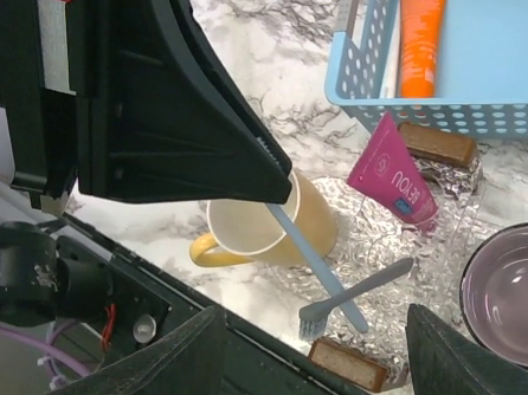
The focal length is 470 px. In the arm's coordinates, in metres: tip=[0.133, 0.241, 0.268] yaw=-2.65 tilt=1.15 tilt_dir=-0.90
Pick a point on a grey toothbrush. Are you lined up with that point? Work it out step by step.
Grey toothbrush: at (313, 316)
Where the gripper would land if it went straight down: (450, 351)
Offset right in the image ≈ -0.037 m
Offset up in the image ≈ 0.011 m
Image right, in the arm's axes = (cos(yaw), sin(yaw)) = (cos(-2.65), sin(-2.65)) = (-0.882, -0.472)
Image up, in the arm's axes = (-sin(yaw), cos(yaw)) = (0.472, -0.882)
Move = offset right × image right + offset up × image up = -0.037 × (-0.882, -0.472) + 0.011 × (0.472, -0.882) = (0.038, 0.008) m
Goal = tip + move = (0.133, 0.241) + (0.038, 0.008) = (0.171, 0.249) m
Length of the move = √(0.038² + 0.008²) = 0.039 m
Lined up (within 0.02 m)? 0.039 ≥ 0.02, so no
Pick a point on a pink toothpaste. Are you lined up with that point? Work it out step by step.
Pink toothpaste: at (386, 176)
Where the gripper would land if it went straight down: (450, 351)
Offset right in the image ≈ -0.008 m
Offset up in the image ≈ 0.099 m
Image right, in the arm's axes = (cos(yaw), sin(yaw)) = (cos(-2.65), sin(-2.65)) = (-0.882, -0.472)
Image up, in the arm's axes = (-sin(yaw), cos(yaw)) = (0.472, -0.882)
Move = offset right × image right + offset up × image up = -0.008 × (-0.882, -0.472) + 0.099 × (0.472, -0.882) = (0.054, -0.084) m
Goal = tip + move = (0.133, 0.241) + (0.054, -0.084) = (0.187, 0.157) m
Length of the move = √(0.054² + (-0.084)²) = 0.100 m
Lined up (within 0.02 m)? 0.100 ≥ 0.02, so no
